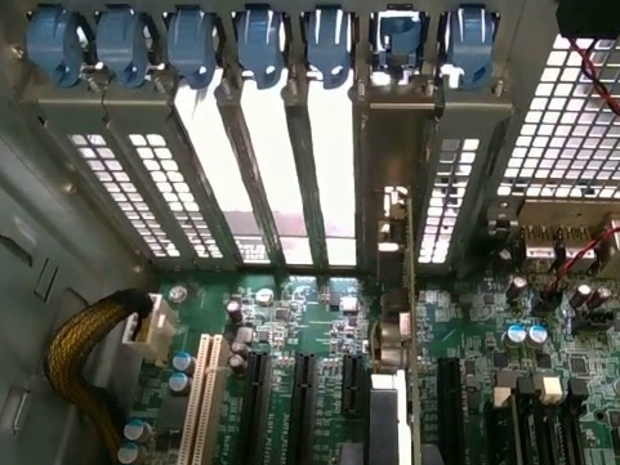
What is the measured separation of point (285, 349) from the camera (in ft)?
0.744

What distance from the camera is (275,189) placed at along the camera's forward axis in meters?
0.195

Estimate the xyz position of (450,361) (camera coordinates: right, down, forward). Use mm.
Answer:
(60, 55, 210)

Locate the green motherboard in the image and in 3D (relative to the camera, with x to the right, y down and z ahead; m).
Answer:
(554, 376), at (0.105, 0.062, 0.207)

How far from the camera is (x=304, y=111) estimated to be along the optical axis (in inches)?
6.29

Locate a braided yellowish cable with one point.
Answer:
(84, 352)

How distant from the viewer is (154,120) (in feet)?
0.542

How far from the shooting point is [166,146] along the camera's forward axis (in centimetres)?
17.6

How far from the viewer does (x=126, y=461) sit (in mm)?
199

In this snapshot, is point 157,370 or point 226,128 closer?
point 226,128

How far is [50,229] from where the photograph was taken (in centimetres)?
18.2

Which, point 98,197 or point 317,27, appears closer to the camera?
point 317,27

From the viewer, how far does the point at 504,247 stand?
0.777 ft

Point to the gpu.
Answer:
(392, 339)

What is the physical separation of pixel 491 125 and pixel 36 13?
0.446 feet

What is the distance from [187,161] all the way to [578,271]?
0.179 m

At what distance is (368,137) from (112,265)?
0.127 m

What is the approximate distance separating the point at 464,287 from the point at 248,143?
12.5 cm

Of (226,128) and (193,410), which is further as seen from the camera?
(193,410)

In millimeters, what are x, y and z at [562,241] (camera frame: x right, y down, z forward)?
(117, 4, 226)
